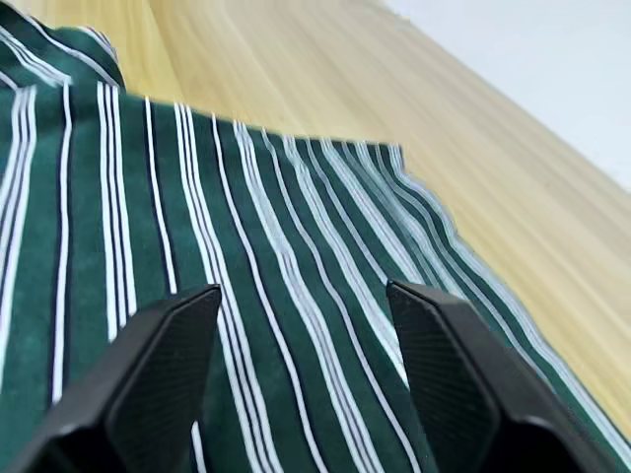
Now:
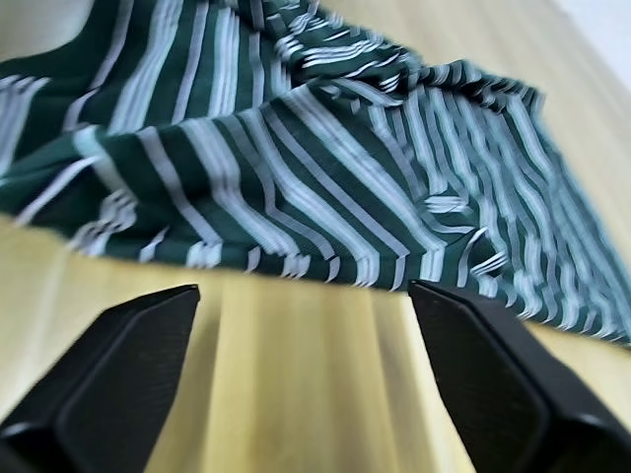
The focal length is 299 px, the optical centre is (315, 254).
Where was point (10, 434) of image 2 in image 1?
on the gripper
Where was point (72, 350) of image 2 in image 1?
on the gripper
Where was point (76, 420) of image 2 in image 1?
on the gripper
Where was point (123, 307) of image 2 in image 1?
on the gripper
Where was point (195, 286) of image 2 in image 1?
on the gripper
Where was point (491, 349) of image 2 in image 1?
on the gripper
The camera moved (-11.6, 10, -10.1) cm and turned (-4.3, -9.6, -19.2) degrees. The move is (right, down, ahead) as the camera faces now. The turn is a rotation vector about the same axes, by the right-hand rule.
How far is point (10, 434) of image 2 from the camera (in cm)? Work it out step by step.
In image 1: it moves with the camera, so can't triangulate
Depth by eye ≈ 4.3 cm
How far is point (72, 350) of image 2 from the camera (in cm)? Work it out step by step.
In image 1: it moves with the camera, so can't triangulate
Depth by eye ≈ 5.8 cm
